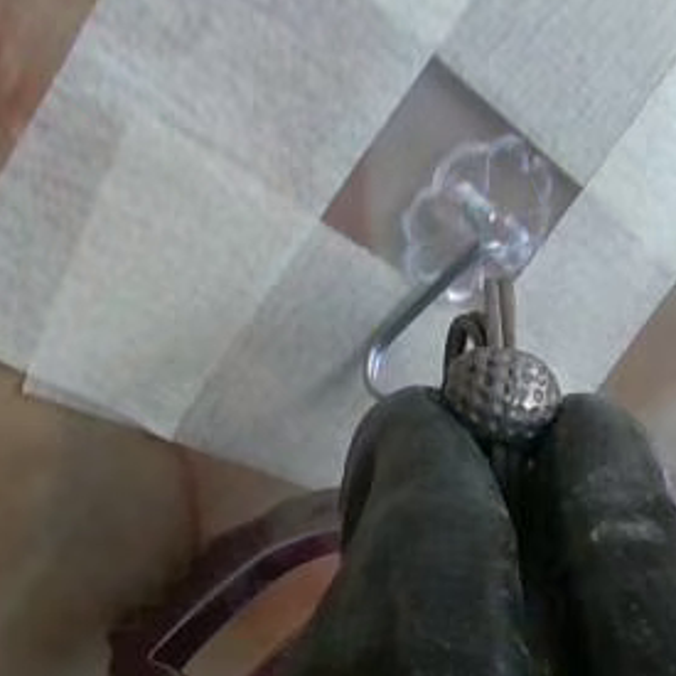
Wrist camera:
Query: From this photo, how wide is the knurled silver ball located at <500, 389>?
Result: The real-world width of the knurled silver ball located at <500, 389> is close to 1.4 cm.
